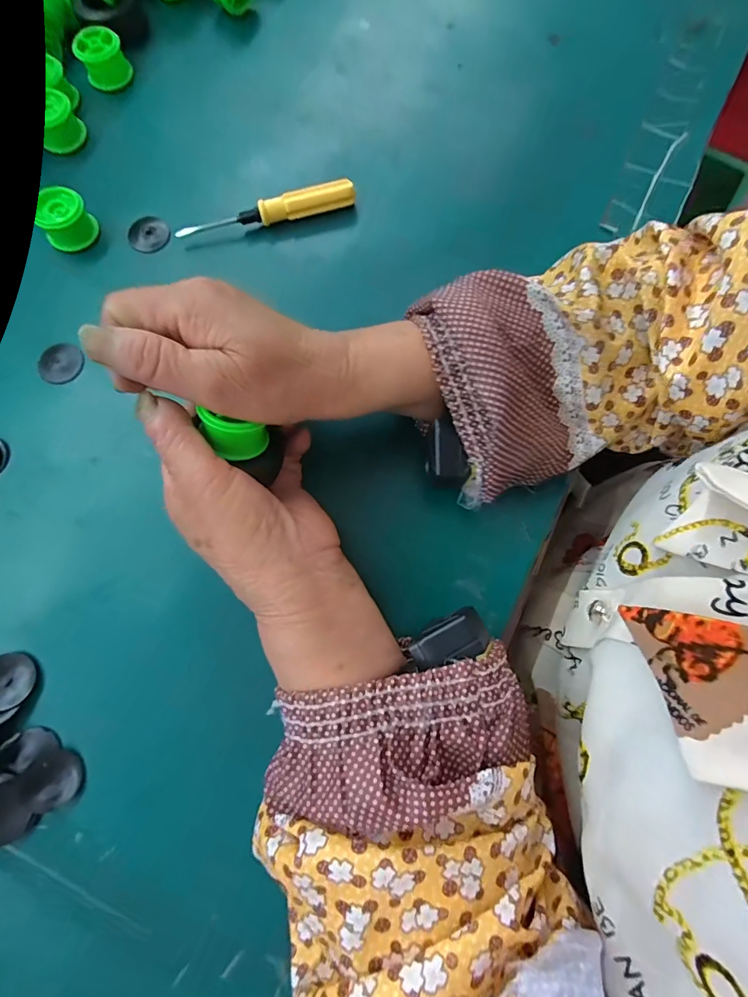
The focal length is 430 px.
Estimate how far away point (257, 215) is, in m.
0.294
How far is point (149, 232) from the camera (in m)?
0.301
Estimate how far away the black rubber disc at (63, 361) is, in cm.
27.7
